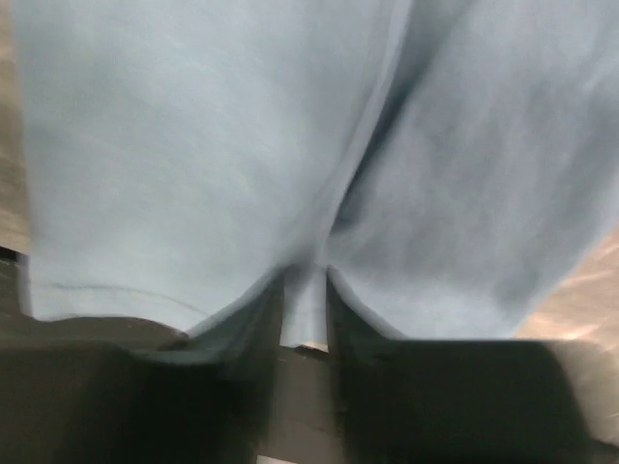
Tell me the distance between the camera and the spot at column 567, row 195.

168 mm

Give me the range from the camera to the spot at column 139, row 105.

143 mm

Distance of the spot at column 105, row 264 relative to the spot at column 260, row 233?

78 mm

